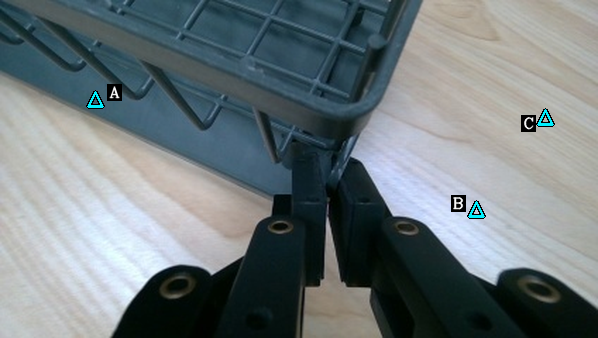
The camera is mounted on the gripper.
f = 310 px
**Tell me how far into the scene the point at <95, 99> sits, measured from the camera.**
14.7 cm

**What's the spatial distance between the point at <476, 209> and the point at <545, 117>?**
6.3 cm

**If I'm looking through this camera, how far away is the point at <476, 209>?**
14.1 cm

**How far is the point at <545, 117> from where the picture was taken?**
15.3 cm

